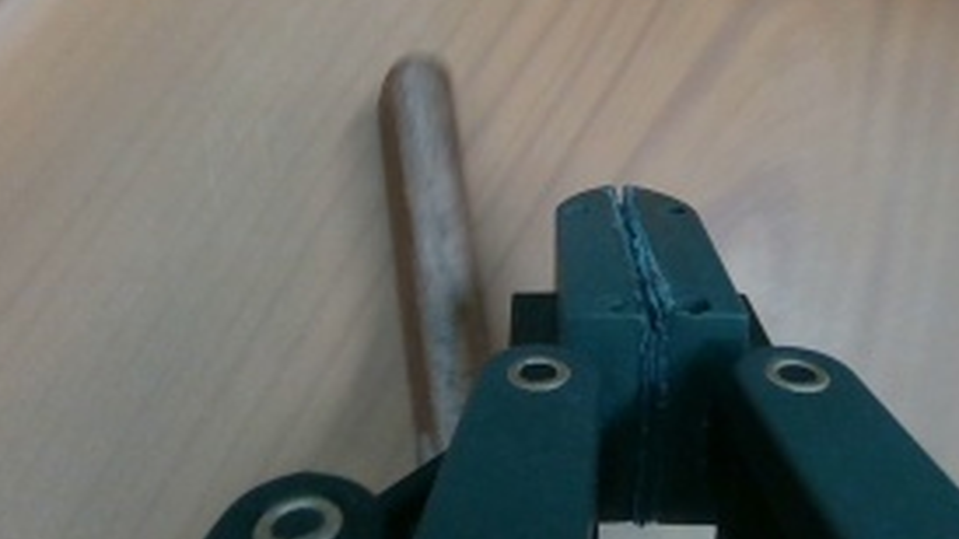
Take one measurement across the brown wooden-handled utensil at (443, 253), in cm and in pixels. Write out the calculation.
True span ~ 1.2 cm
Edge pixels: (396, 259), (469, 251)
Span in the image = sqrt((469 - 396)**2 + (259 - 251)**2) = 73 px
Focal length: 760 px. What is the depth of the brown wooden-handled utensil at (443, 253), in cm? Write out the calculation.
Depth = focal length * true span / span in the image = 760 * 1.2 / 73 = 12.5 cm
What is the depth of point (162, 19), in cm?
13.4
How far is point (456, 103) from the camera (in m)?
0.138
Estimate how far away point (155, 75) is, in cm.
13.0
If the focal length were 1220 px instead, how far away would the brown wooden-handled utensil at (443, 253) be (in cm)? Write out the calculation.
Depth = focal length * true span / span in the image = 1220 * 1.2 / 73 = 20.1 cm
